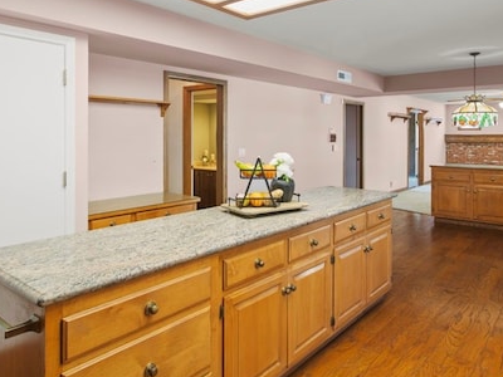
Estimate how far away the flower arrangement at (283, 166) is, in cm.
259.6
